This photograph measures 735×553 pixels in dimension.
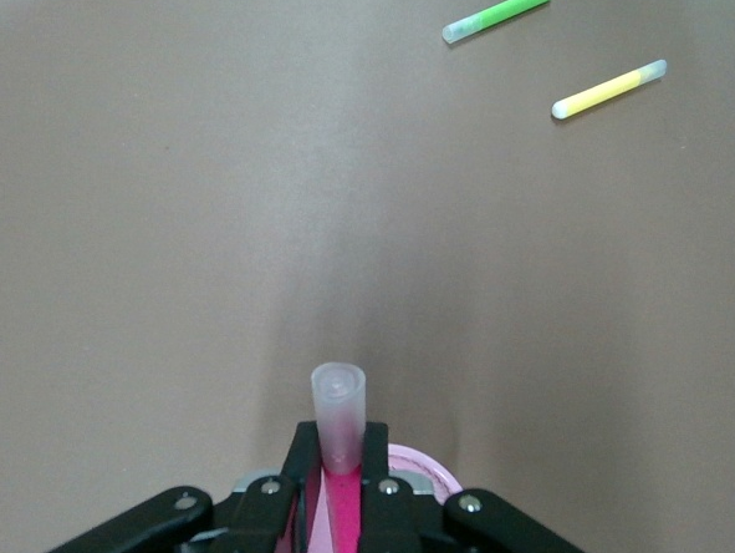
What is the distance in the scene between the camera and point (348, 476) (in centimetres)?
15.5

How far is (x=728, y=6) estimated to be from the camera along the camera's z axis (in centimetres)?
50.7

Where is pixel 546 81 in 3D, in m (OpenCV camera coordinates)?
(0.166, -0.180, 0.446)

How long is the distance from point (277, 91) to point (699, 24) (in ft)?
1.432

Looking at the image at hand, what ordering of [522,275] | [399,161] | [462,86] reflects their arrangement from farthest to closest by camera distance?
[462,86] → [399,161] → [522,275]

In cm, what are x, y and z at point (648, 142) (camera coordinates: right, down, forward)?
(25.4, -12.1, 43.3)

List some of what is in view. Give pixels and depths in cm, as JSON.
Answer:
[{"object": "pink marker", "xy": [345, 512], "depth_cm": 16.2}, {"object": "green marker", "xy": [500, 10], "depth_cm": 46.1}]

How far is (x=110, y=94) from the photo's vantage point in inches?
15.55

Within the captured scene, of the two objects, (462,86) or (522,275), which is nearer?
(522,275)

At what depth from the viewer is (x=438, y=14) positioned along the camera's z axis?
463mm

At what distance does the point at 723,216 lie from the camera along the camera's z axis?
41.3 centimetres

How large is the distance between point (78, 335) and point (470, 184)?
12.27 inches

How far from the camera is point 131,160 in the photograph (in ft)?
1.231

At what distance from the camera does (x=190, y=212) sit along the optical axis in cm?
36.4

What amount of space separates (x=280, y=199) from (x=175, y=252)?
8.7 cm

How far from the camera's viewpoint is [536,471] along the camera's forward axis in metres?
0.321

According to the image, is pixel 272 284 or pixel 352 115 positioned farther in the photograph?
pixel 352 115

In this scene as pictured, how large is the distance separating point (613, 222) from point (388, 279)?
0.653 ft
